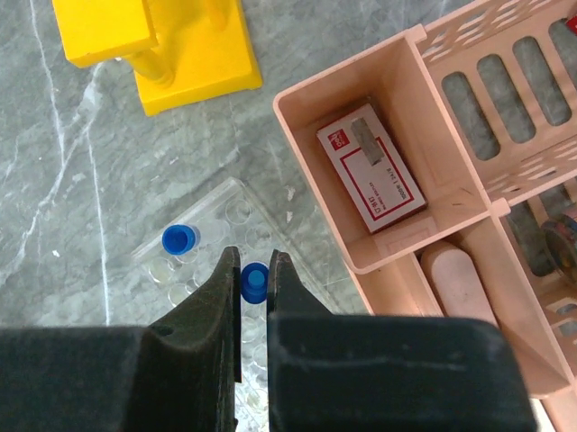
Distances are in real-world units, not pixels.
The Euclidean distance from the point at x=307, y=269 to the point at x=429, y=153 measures 10.4 cm.
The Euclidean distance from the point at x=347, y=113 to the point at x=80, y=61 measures 14.6 cm.
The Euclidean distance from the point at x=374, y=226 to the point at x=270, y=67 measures 12.1 cm.
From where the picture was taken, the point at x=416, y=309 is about 23.1 cm away.
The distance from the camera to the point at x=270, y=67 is 25.2 cm.
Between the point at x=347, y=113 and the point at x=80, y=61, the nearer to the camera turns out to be the point at x=80, y=61.
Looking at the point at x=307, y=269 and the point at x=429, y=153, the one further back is the point at x=307, y=269.
